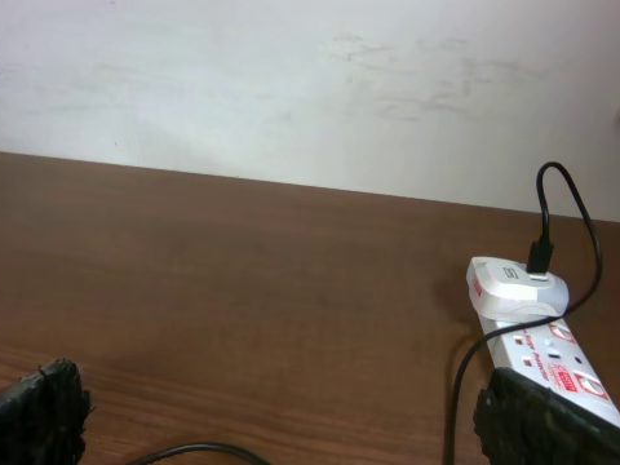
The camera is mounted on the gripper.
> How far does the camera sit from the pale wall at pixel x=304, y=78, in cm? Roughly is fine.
roughly 56cm
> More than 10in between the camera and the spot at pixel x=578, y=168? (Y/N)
Y
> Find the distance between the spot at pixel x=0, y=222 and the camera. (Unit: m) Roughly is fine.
roughly 0.47m
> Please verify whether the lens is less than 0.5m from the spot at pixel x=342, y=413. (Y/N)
Y
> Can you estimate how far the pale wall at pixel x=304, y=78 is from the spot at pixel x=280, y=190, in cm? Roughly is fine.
roughly 16cm
